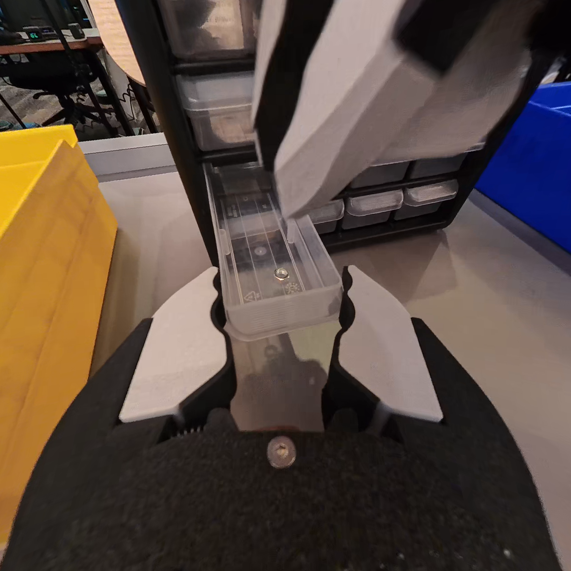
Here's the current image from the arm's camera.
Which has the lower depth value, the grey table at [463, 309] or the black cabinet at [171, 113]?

The black cabinet

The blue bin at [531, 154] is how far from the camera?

About 26.0 centimeters

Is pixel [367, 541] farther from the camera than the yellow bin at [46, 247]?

No

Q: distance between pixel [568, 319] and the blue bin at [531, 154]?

About 18.2 centimeters

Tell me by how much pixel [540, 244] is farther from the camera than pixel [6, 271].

About 13.7 centimeters

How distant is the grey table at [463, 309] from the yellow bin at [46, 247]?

About 32.6 centimeters

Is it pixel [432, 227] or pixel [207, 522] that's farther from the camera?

Pixel [432, 227]

